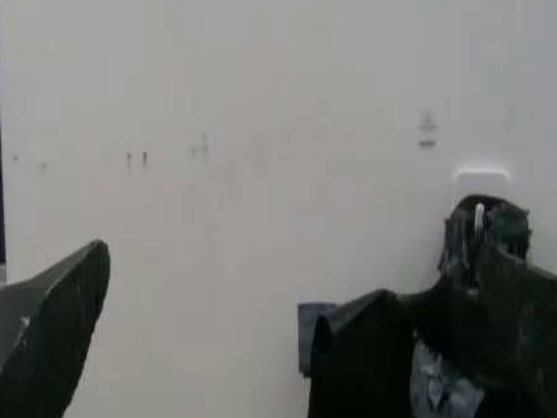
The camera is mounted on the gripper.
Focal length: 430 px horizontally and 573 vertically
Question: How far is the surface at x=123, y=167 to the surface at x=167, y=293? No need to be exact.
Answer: ~15 cm

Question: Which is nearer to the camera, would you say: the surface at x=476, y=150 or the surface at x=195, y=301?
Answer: It's the surface at x=476, y=150.

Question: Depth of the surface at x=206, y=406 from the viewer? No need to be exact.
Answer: Roughly 56 cm.

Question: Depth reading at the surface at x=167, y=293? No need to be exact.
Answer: Estimated at 59 cm.

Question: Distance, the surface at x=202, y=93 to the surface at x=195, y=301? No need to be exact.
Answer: Around 21 cm.

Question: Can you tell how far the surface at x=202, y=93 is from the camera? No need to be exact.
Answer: About 56 cm from the camera.

